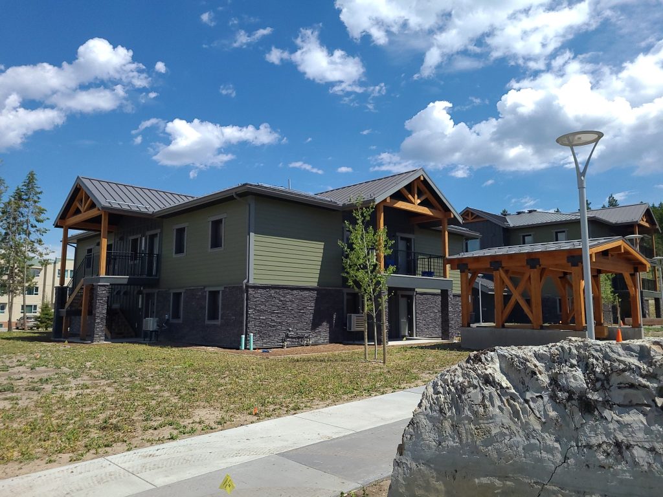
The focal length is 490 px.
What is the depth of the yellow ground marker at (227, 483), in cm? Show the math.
Edges: (229, 475), (221, 490)
Actual size parallel to the image plane ~ 15.5 cm
Size in the image = sqrt((229 - 221)**2 + (490 - 475)**2) = 17 px
Depth = focal length * actual size / size in the image = 490 * 15.5 / 17 = 446.8 cm
